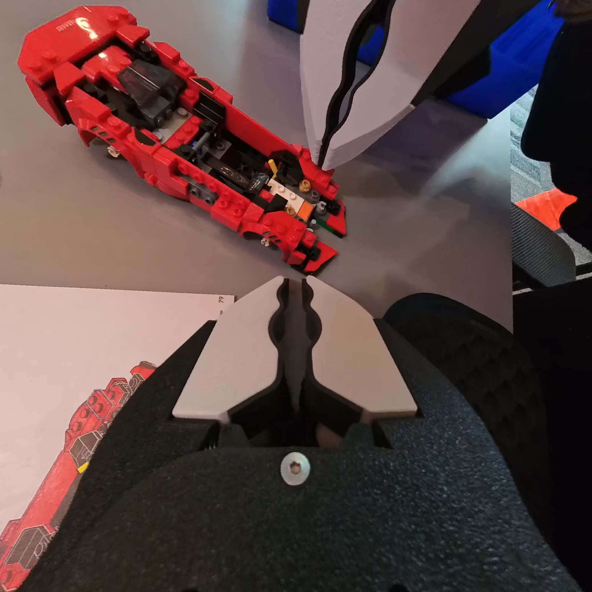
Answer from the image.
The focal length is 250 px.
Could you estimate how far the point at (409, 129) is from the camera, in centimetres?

Approximately 23.6 centimetres.

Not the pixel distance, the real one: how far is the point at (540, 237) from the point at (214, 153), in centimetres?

It's about 39.8 centimetres.

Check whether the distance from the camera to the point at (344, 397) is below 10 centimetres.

yes

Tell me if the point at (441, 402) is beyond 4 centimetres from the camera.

yes

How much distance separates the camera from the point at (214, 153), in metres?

Somewhere near 0.152 metres.

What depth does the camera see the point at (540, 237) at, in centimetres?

Its depth is about 31.7 centimetres.

